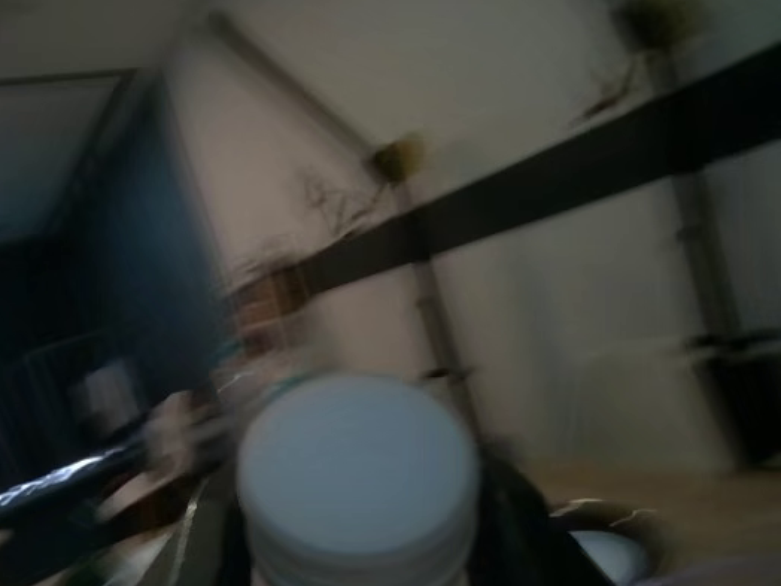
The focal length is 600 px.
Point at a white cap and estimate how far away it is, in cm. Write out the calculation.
Pixel: (356, 488)
Opposite edges: (237, 492), (478, 504)
Size in the image = sqrt((478 - 237)**2 + (504 - 492)**2) = 241 px
Actual size ~ 3.3 cm
Distance = focal length * actual size / size in the image = 600 * 3.3 / 241 = 8.2 cm
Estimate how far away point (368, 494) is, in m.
0.080
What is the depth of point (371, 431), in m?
0.088
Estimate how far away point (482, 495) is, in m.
0.081
